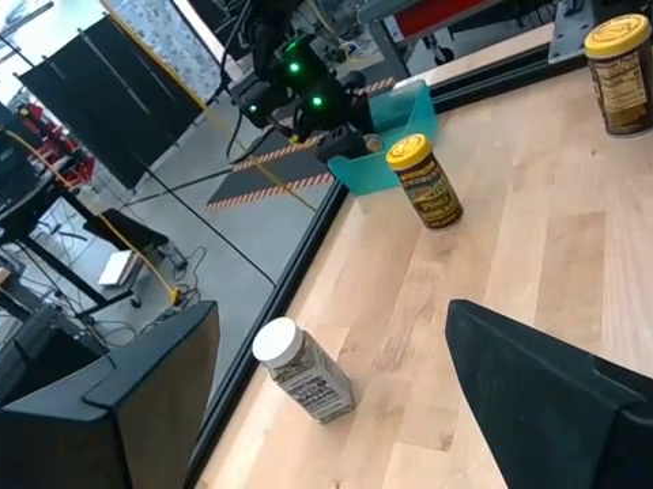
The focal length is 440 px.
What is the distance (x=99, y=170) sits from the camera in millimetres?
4874

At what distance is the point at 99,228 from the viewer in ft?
9.98

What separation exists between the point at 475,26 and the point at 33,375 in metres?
3.27

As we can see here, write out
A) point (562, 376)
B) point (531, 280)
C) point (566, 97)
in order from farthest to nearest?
point (566, 97)
point (531, 280)
point (562, 376)

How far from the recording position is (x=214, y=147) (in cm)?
457.5

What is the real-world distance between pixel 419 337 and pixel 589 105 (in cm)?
35.9

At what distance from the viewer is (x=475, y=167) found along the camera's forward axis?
58.4cm

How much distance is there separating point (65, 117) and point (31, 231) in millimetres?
2454

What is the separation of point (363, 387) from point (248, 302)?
1.85 meters

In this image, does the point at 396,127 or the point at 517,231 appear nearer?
the point at 517,231

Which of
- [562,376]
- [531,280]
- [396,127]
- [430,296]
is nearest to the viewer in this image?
[562,376]

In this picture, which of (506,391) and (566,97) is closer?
(506,391)

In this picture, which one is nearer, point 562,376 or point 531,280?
point 562,376

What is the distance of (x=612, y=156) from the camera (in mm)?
474

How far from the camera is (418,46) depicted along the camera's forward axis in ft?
10.03

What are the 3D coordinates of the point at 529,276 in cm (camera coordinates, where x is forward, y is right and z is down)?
(42.3, 18.7, 3.0)

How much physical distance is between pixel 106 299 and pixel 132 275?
23.8cm

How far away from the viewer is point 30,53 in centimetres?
439.3

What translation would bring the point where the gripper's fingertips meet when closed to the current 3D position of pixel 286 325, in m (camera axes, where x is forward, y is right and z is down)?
(0.273, -0.036, 0.051)

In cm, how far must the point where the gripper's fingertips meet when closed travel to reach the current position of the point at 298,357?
27.5

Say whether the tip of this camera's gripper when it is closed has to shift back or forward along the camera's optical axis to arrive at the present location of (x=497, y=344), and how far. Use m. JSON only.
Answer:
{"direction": "back", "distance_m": 0.024}

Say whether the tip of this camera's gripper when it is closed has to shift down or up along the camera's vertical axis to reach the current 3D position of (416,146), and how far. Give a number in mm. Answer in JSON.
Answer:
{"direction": "up", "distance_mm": 125}

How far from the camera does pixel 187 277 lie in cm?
279.1

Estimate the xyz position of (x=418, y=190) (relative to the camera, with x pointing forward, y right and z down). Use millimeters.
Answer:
(503, 101, -60)

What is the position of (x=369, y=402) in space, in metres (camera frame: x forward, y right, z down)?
(0.413, 0.039, 0.148)

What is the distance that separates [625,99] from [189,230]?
318.6 centimetres

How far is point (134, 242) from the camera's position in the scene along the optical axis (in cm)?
303.5
